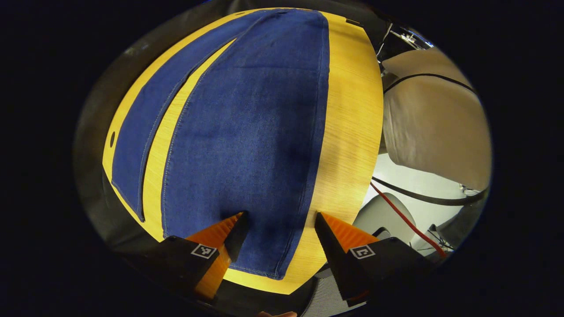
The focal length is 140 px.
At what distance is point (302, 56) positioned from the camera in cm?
15.9

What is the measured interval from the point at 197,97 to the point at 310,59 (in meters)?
0.183

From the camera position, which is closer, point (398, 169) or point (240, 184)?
point (240, 184)

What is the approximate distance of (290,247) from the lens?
0.453 feet

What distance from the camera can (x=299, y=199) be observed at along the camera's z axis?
144 mm

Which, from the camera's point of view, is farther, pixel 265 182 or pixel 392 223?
pixel 392 223

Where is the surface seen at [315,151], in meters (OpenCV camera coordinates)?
(0.036, -0.011, 0.148)

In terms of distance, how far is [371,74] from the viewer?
0.515 feet

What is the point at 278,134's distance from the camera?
0.149 metres

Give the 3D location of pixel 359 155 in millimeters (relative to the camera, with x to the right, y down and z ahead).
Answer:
(92, -6, 150)

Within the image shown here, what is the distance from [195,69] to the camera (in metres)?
0.170

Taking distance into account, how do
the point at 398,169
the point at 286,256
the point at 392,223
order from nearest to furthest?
the point at 286,256, the point at 392,223, the point at 398,169

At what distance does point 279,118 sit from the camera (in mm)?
150

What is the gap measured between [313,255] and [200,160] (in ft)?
0.648

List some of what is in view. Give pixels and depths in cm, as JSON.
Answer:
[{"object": "jeans", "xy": [246, 132], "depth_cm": 15.0}, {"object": "tabletop", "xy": [348, 132], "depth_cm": 15.2}]

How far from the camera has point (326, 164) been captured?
151 mm

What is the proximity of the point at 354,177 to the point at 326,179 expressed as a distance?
0.113 ft

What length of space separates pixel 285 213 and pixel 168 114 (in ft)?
0.822
